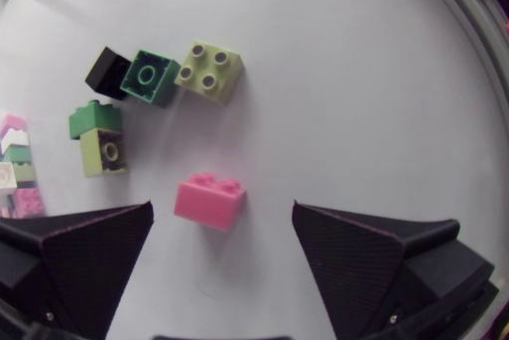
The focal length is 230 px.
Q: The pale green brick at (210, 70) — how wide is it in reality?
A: 0.035 m
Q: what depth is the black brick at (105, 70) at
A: 0.134 m
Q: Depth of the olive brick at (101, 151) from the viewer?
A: 0.138 m
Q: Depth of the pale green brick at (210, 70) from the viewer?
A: 0.127 m
